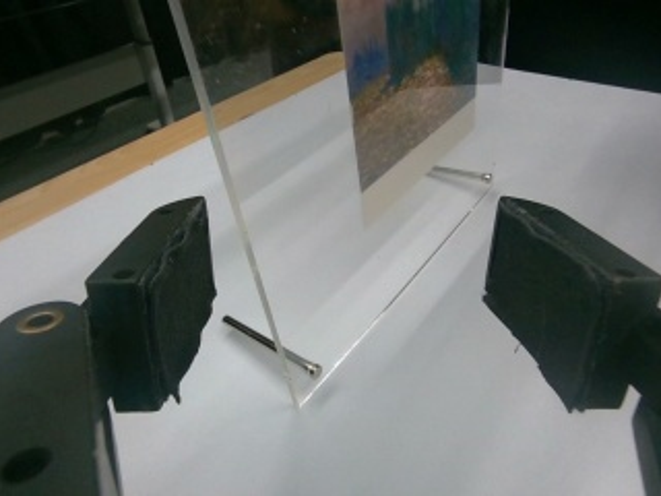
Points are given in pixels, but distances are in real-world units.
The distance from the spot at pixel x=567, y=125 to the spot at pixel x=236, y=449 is 43.0 cm.
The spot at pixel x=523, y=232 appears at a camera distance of 9.5 cm.
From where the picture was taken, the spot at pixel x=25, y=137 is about 188.0 cm away.
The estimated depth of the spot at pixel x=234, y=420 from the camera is 22.2 cm.
